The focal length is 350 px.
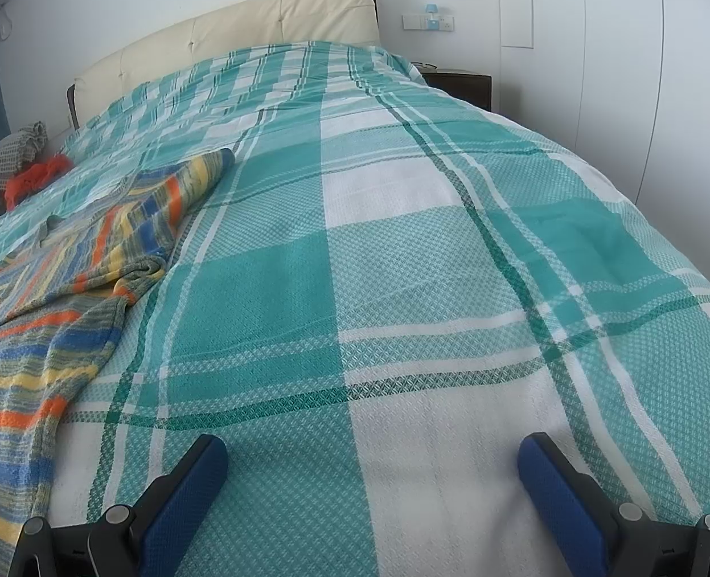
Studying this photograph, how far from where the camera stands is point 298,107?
486mm

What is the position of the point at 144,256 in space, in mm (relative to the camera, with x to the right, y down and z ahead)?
(-135, -25, 195)

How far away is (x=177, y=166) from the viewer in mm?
328

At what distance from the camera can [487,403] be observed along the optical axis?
0.335 ft

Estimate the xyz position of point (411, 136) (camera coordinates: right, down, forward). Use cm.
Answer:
(4.8, -13.6, 28.6)

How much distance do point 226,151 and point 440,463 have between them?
31.9 cm

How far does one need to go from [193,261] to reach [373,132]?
20.8 centimetres

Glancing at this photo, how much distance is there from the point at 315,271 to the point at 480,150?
0.178 metres

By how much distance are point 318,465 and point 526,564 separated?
0.223ft

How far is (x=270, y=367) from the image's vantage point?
0.408ft

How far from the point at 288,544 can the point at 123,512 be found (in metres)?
0.046

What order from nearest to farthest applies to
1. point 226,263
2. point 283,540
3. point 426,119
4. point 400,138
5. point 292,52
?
point 283,540
point 226,263
point 400,138
point 426,119
point 292,52

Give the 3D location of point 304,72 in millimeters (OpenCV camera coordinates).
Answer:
(-186, -797, 1089)

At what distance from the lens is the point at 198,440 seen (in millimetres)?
93

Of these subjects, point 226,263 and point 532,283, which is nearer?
point 532,283

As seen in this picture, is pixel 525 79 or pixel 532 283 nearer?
pixel 532 283

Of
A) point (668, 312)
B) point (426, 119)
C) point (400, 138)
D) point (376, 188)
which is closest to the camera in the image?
point (668, 312)

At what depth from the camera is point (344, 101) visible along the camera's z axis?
466 mm

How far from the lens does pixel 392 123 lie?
12.76 inches

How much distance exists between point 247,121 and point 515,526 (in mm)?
561

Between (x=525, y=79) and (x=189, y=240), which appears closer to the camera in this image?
(x=189, y=240)

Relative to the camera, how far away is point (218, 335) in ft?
0.462

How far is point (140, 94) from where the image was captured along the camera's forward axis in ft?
4.048
